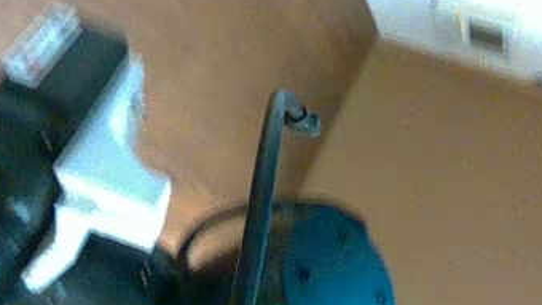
Give the depth of point (249, 67) relative to the camera. In cm, please.

Somewhere near 71.1 centimeters.

camera to point (188, 122) distance pls
In cm, please.

Point (188, 122) sits about 64.1 centimeters away.

i need the depth for point (91, 72)
In cm, please.

It's 14.9 centimeters away.

